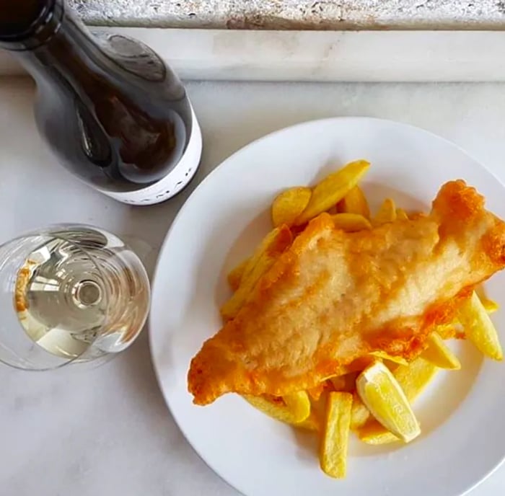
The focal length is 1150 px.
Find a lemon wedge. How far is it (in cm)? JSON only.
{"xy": [387, 401], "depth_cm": 76.4}
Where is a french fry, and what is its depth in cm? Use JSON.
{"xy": [257, 268], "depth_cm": 76.7}
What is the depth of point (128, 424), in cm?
81.4
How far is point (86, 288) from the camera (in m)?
0.762
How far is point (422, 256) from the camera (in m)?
0.731
